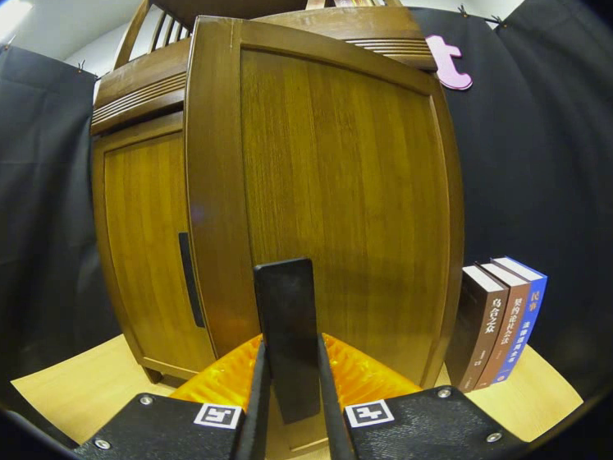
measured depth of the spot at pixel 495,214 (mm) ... 724
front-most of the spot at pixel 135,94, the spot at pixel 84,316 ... spot at pixel 135,94
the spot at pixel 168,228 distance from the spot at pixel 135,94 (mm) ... 256
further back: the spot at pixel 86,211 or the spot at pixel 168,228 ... spot at pixel 86,211
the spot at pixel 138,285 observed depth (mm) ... 364
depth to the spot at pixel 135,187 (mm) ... 334
